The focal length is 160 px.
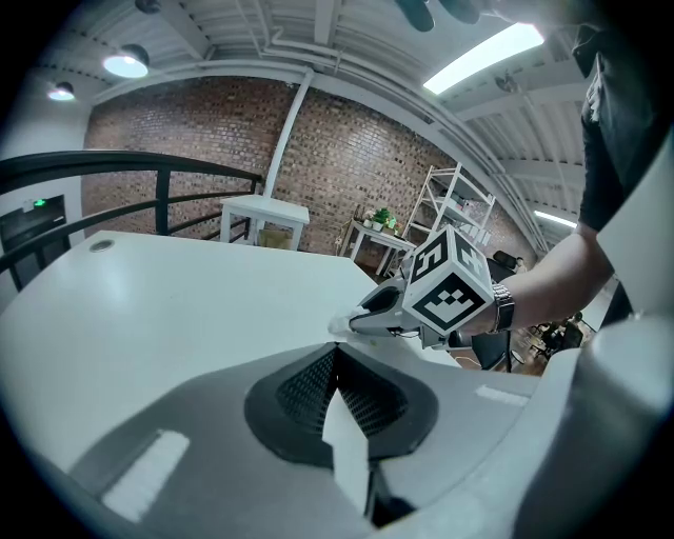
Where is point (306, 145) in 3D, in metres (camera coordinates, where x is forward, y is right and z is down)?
(1.733, -0.415, -1.560)

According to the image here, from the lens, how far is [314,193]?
6.651 feet

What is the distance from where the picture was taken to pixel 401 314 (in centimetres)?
18.5

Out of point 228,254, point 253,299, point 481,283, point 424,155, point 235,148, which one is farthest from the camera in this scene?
point 424,155

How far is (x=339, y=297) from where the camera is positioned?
329 mm

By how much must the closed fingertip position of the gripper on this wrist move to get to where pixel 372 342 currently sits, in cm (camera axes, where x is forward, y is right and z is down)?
(13.1, 4.5, 6.9)

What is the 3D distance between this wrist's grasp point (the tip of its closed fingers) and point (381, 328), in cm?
11.1

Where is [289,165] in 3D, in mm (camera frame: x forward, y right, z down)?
(1812, -652, -1316)

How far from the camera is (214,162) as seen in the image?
61.99 inches

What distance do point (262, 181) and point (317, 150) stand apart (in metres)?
0.829

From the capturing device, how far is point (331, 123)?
1642 mm

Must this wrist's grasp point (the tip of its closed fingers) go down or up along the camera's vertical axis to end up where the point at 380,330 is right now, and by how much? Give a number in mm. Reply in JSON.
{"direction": "down", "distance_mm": 34}

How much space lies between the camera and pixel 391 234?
1.946 metres

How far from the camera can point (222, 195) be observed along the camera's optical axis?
1.102 m

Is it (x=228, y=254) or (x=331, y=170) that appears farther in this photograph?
(x=331, y=170)

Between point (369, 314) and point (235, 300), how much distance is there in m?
0.205

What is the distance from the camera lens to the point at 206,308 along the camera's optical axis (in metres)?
0.181

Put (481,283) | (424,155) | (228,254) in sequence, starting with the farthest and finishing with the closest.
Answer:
(424,155) → (228,254) → (481,283)

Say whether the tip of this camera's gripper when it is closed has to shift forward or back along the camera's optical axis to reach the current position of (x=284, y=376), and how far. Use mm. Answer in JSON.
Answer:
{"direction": "back", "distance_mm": 49}

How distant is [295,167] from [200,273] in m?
2.091

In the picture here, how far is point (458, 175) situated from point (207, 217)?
8.812ft

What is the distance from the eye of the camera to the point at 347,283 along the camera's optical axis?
0.397 meters

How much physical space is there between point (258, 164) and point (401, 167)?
199.0 centimetres

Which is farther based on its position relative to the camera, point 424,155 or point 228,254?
point 424,155

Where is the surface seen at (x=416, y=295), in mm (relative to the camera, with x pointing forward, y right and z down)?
(138, 71, 26)

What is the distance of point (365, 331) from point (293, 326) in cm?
10.8

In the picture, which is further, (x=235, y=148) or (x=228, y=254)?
(x=235, y=148)
